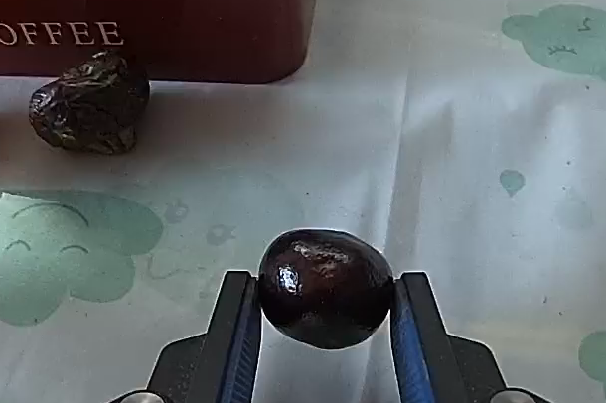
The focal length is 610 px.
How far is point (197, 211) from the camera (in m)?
0.17
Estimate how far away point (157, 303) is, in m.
0.15
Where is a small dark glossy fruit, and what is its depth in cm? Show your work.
Position in the image: (325, 287)
Edges: (257, 289), (394, 289)
Span in pixels = 394 - 257 = 137 px
Actual span ~ 2.6 cm
Depth = focal length * actual span / span in pixels = 610 * 2.6 / 137 = 11.6 cm
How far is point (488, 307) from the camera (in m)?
0.15
